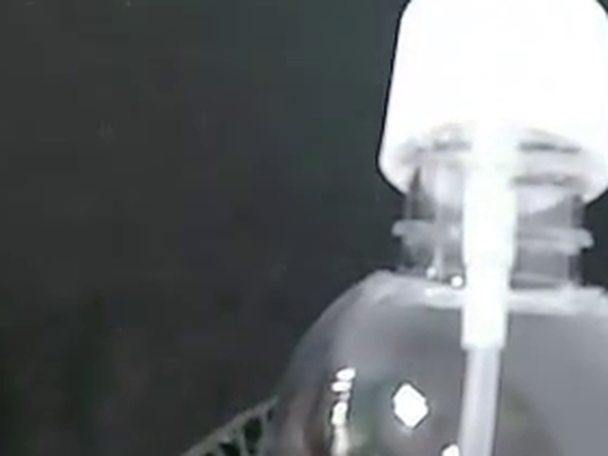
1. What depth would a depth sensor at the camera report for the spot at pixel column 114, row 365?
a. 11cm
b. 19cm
b
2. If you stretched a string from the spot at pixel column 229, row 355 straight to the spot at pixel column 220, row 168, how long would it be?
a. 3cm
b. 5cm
b
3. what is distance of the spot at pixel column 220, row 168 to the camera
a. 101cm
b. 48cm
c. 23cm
c
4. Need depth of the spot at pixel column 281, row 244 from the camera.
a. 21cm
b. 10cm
a
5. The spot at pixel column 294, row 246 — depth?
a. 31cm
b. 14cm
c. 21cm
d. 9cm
c
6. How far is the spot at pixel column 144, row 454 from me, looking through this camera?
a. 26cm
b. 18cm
b
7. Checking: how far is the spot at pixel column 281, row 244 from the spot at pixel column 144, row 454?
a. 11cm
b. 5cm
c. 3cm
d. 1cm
b
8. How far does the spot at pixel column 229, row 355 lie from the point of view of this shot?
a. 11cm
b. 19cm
b
